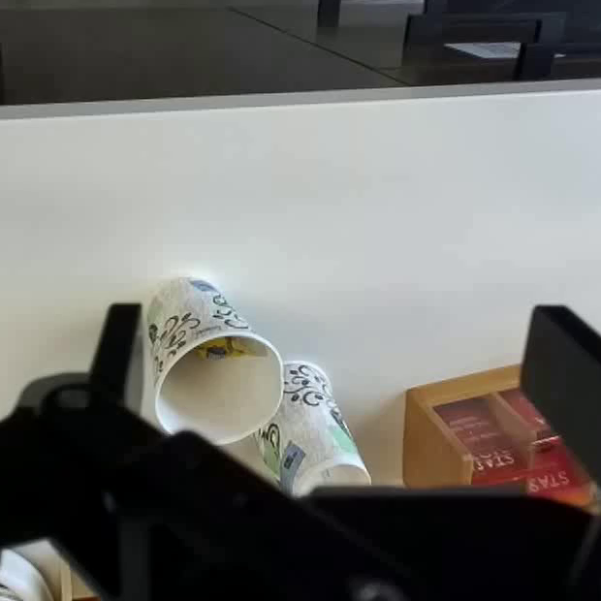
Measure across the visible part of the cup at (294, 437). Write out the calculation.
True size ≈ 7.1 cm
Edges: (259, 452), (342, 417)
Apparent size = √((342 - 259)² + (452 - 417)²) = 90 px
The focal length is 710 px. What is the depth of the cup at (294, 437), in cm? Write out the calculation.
Distance = focal length × true size / apparent size = 710 × 7.1 / 90 = 56.0 cm
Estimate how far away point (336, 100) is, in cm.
52.0
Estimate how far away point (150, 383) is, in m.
0.498
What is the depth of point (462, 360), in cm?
64.7
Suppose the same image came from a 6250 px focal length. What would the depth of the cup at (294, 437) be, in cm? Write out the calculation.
Distance = focal length × true size / apparent size = 6250 × 7.1 / 90 = 493.1 cm
